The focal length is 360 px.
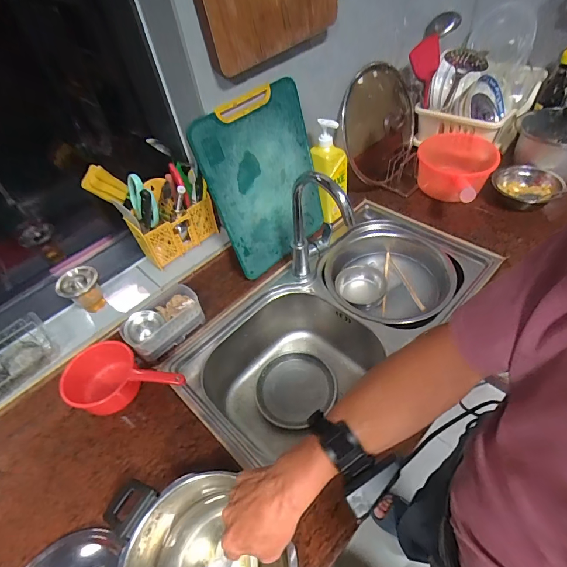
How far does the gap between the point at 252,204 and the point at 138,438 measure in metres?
0.541

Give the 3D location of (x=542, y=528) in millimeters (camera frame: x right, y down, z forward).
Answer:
(195, 185, 271)

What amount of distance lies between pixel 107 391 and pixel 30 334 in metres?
0.196

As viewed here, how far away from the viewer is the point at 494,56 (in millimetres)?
1217

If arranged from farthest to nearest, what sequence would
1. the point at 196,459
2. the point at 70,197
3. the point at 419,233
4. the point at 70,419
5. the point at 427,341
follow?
the point at 70,197
the point at 419,233
the point at 70,419
the point at 196,459
the point at 427,341

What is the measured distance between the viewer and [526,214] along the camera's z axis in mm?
951

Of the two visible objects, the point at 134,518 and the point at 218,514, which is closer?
the point at 134,518

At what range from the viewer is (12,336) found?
0.727m

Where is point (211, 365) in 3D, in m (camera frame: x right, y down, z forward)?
(-0.173, 0.199, 0.870)

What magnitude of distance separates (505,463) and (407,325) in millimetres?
494

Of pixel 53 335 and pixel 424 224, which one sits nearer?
pixel 53 335

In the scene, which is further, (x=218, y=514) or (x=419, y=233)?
(x=419, y=233)

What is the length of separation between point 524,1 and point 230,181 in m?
1.239

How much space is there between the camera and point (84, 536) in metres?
0.574

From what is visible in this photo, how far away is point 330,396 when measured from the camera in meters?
0.904

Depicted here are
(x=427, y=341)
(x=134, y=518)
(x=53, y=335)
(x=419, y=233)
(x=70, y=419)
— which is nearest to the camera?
(x=427, y=341)

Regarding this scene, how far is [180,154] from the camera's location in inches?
34.02

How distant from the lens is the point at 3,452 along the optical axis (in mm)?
698

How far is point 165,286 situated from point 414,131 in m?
0.888

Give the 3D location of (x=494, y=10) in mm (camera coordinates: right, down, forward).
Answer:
(691, -896, 1178)

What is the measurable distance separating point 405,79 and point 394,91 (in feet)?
0.167

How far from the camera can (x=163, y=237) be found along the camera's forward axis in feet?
2.660

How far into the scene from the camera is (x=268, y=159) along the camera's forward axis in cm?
82.0
